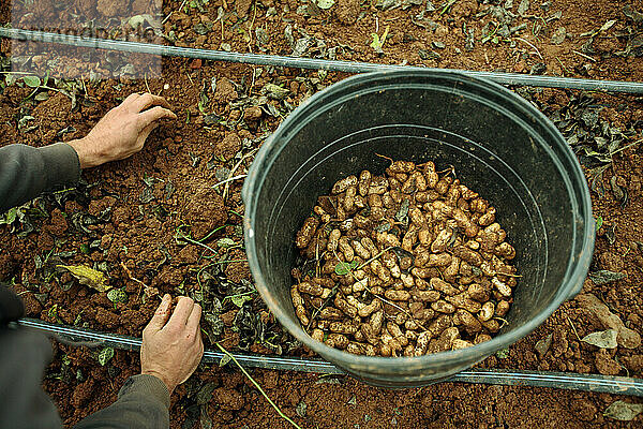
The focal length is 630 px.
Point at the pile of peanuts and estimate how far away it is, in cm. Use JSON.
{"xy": [402, 264], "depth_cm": 85.5}
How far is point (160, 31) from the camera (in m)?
1.07
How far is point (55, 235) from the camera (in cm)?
93.3
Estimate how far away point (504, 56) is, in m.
1.03
